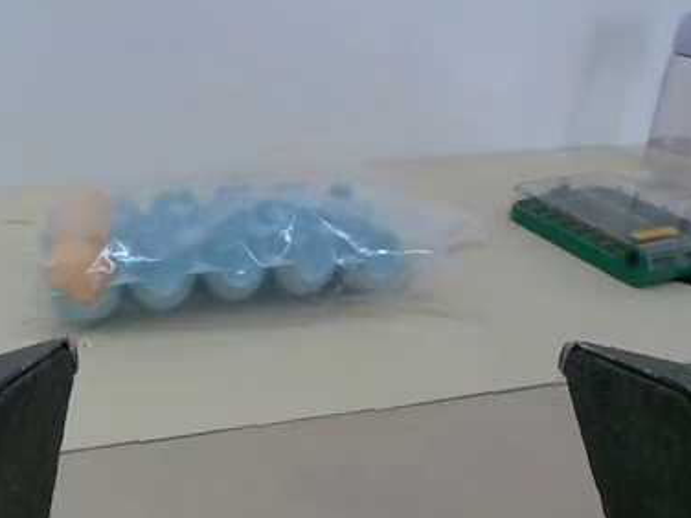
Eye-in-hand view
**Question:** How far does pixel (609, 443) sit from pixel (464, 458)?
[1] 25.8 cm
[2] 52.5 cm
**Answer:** 1

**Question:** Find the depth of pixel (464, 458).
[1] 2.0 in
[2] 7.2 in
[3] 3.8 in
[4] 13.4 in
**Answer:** 4

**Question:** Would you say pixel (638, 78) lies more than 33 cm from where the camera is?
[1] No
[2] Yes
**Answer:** 2

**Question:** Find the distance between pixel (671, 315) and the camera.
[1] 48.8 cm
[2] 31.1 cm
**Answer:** 1

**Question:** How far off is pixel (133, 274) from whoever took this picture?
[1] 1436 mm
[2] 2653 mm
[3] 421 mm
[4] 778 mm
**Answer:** 3

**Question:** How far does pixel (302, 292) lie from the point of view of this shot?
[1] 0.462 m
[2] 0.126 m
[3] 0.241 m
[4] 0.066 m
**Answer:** 1

